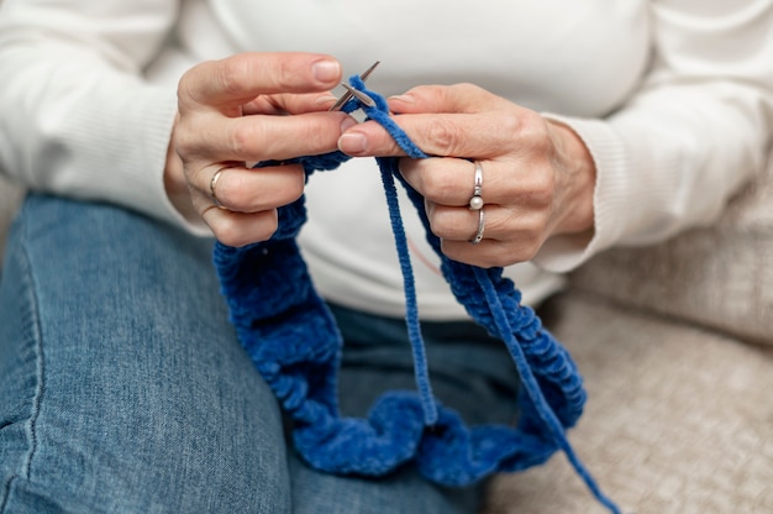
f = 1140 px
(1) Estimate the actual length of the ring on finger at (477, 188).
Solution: 1.9 centimeters
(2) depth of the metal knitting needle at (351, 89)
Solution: 43.6 centimeters
